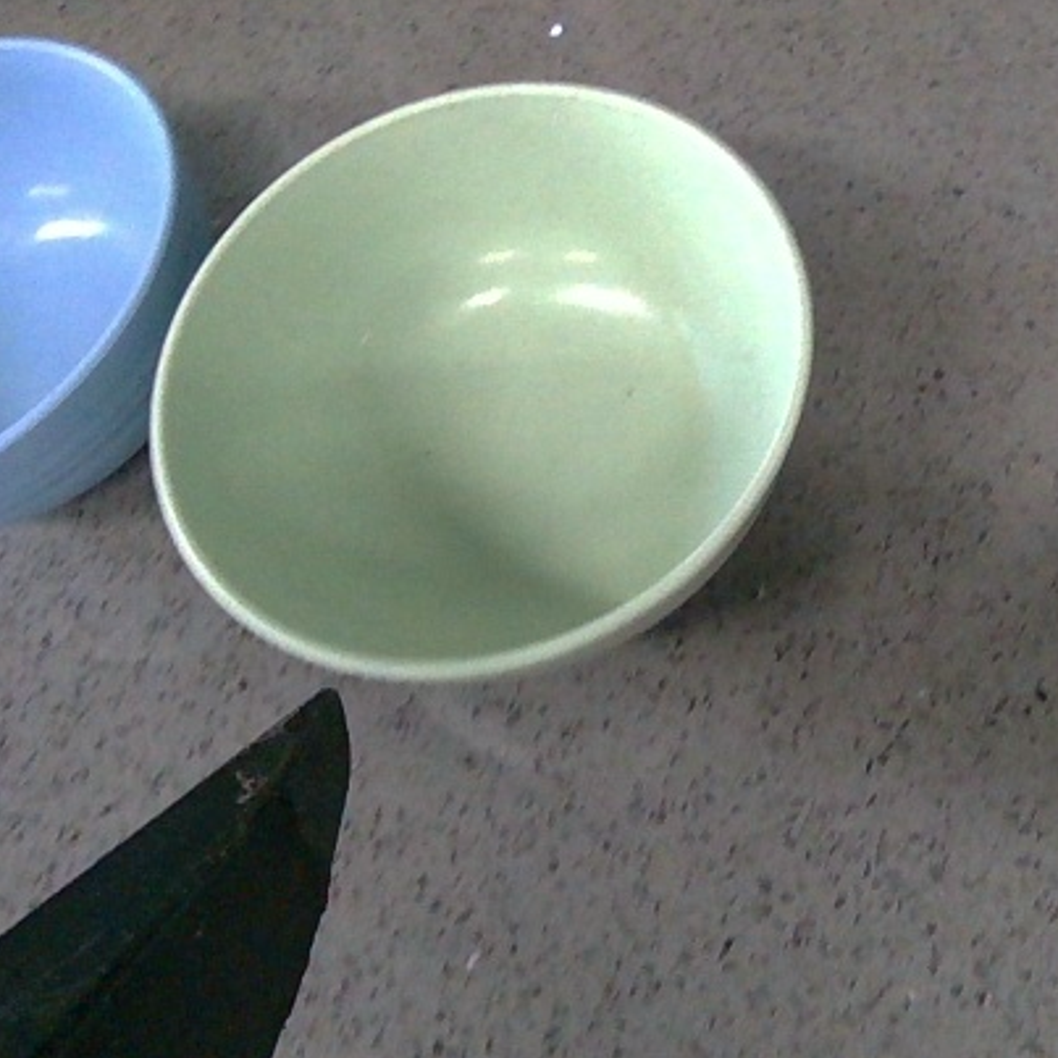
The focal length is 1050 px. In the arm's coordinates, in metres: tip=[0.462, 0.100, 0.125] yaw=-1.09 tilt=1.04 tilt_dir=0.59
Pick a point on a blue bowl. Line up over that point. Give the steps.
Blue bowl: at (17, 221)
Spot straight below the gripper: (817, 898)
Offset right in the picture ≈ -0.213 m
Offset up in the picture ≈ 0.179 m
Picture right, in the arm's axes = (cos(yaw), sin(yaw)) = (cos(-1.09), sin(-1.09)) = (0.462, -0.887)
Picture up, in the arm's axes = (-sin(yaw), cos(yaw)) = (0.887, 0.462)
Move = offset right · picture right + offset up · picture up = -0.213 · (0.462, -0.887) + 0.179 · (0.887, 0.462) = (0.060, 0.272) m
Goal = tip + move = (0.462, 0.100) + (0.060, 0.272) = (0.522, 0.372) m
Distance to move = √(0.060² + 0.272²) = 0.279 m
Lined up to begin with (within 0.02 m)? 0.279 ≥ 0.02, so no
